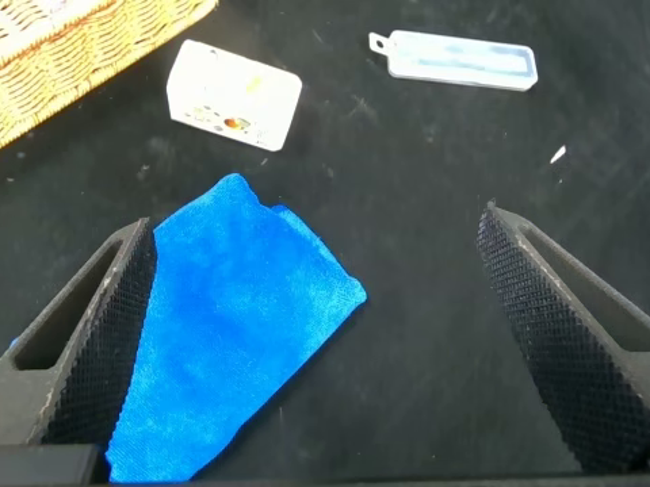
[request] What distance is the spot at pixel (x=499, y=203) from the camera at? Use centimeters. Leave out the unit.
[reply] 34.3
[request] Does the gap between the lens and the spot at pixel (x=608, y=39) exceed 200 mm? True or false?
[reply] True
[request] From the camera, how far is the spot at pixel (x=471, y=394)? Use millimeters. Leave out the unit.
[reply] 295
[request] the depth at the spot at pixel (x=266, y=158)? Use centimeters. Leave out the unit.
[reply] 30.4
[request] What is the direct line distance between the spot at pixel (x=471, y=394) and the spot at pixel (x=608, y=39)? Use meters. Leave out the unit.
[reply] 0.355
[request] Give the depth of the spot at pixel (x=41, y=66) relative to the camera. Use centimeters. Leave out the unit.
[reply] 23.7
